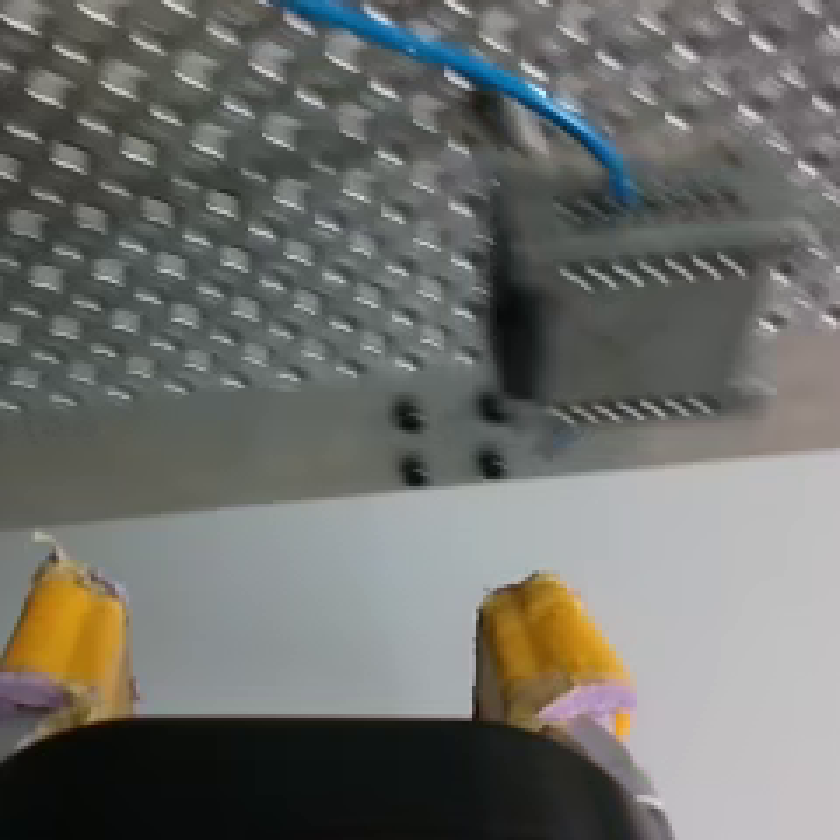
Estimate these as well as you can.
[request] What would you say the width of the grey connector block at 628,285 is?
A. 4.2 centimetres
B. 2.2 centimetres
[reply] A. 4.2 centimetres
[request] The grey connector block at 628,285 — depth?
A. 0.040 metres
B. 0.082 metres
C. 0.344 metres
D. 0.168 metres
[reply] D. 0.168 metres
